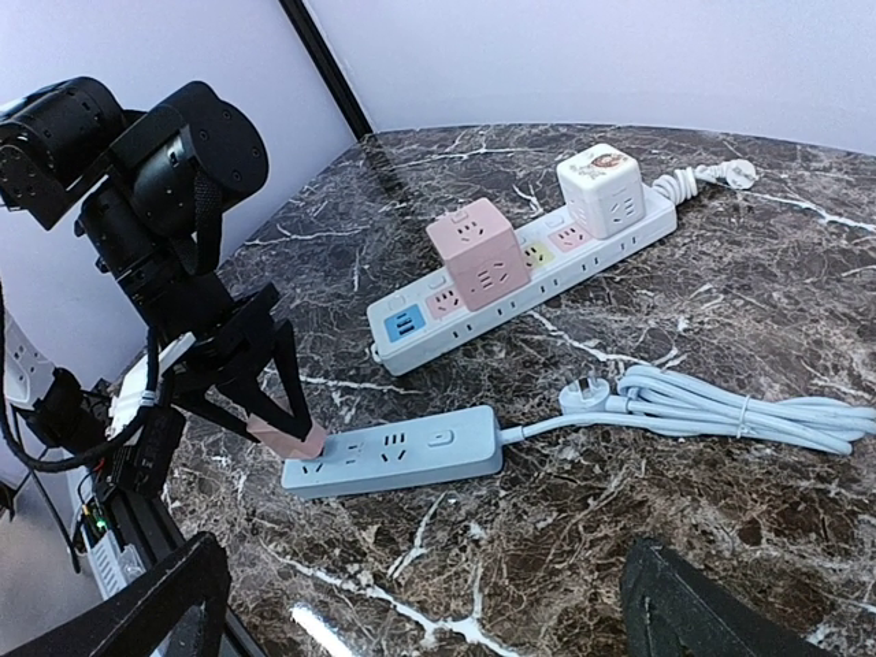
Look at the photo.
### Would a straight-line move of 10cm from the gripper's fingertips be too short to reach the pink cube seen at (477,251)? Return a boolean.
True

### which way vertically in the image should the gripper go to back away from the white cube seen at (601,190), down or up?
Down.

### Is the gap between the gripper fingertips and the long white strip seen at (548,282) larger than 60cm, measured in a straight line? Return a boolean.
False

